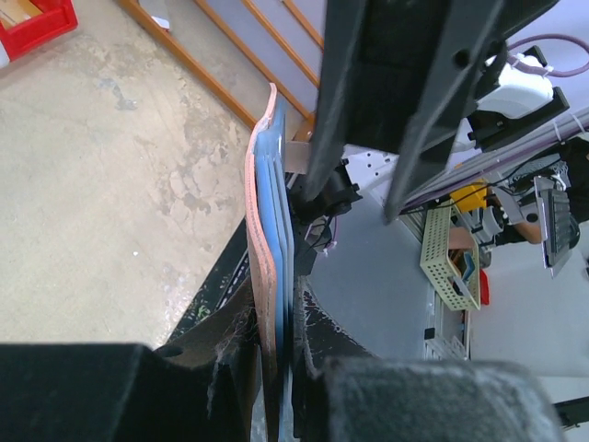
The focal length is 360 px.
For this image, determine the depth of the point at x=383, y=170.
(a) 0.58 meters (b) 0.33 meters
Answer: a
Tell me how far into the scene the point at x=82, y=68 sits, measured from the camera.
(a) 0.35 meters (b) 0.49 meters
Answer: b
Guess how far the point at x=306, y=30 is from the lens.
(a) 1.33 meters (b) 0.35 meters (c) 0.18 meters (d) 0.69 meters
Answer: d
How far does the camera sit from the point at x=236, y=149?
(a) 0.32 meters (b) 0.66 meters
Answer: b
